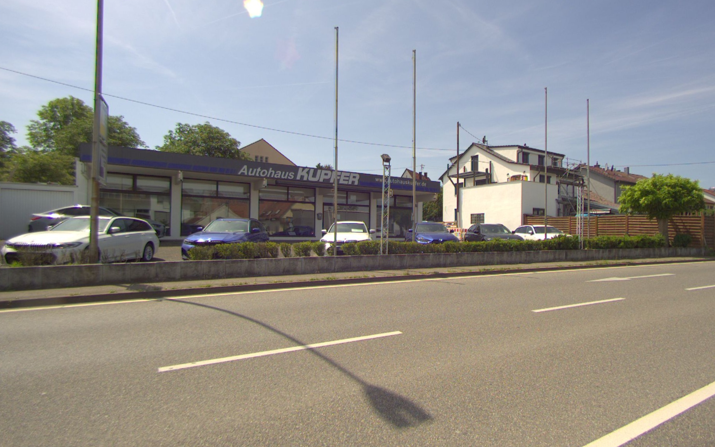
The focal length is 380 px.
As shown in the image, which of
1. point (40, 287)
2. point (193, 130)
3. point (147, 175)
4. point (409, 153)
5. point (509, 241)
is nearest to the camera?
point (40, 287)

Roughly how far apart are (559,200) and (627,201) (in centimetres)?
2070

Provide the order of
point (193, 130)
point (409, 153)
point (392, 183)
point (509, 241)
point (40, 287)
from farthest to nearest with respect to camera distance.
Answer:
point (193, 130) > point (392, 183) > point (509, 241) > point (409, 153) > point (40, 287)

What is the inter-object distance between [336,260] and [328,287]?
245cm

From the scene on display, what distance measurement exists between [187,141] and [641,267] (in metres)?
38.7

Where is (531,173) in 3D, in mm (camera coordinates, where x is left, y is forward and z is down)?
(-16296, 35406, -4472)

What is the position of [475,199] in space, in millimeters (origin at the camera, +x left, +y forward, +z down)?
(-10745, 34686, -2126)

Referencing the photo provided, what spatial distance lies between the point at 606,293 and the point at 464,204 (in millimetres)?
28059

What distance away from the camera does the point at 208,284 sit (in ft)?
26.4

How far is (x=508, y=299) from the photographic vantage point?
7475 mm

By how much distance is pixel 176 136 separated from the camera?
4188cm

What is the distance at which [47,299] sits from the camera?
22.1 ft

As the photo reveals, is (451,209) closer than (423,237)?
No

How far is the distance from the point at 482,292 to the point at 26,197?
19.2m

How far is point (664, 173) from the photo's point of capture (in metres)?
20.7

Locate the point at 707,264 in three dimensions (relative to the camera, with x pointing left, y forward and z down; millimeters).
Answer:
(-13639, 14621, 1546)

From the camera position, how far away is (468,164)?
1632 inches

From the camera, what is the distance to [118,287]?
7426 millimetres

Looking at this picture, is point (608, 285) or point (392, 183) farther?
point (392, 183)

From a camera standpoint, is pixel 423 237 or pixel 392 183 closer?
pixel 423 237

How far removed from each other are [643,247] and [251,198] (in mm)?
20592

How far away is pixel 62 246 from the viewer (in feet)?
29.4

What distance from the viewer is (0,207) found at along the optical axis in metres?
16.4
